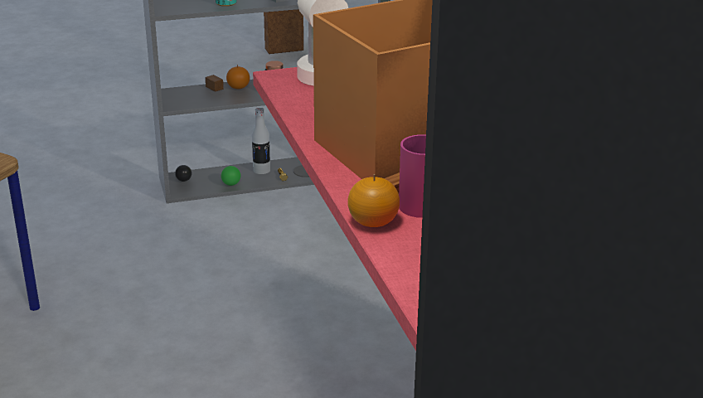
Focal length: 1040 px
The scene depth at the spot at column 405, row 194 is 1.52 m.
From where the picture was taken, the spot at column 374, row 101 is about 1.53 m away.
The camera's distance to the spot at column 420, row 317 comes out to 1.22 m.
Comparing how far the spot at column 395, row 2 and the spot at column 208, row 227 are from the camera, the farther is the spot at column 208, row 227.
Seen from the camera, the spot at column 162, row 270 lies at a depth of 3.09 m.
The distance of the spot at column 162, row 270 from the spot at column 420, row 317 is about 1.98 m.
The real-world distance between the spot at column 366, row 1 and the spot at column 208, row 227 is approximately 2.36 m.
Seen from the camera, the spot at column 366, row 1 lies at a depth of 5.33 m.
